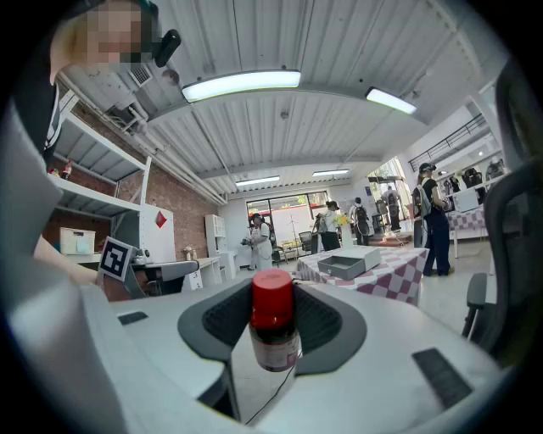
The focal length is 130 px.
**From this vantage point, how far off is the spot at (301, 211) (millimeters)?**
4984 millimeters

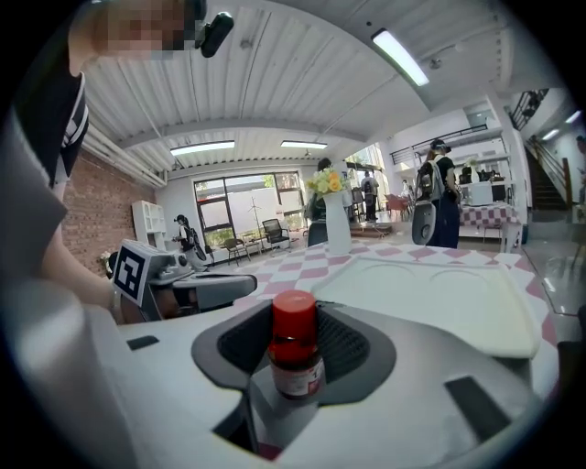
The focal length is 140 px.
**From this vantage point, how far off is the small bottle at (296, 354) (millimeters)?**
82 millimeters

